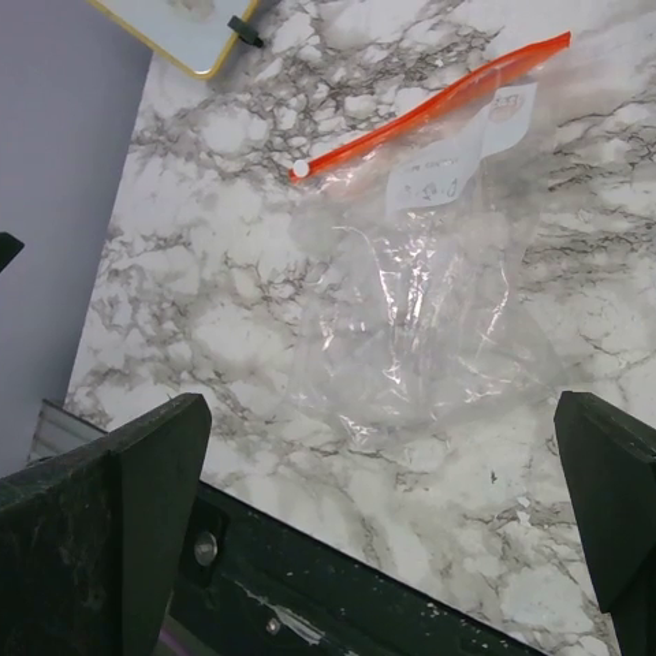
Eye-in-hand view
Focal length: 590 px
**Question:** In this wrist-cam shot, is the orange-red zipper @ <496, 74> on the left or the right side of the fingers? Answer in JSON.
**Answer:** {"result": "right"}

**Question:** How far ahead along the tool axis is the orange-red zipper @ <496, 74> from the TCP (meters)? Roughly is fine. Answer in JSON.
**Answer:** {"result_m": 0.33}

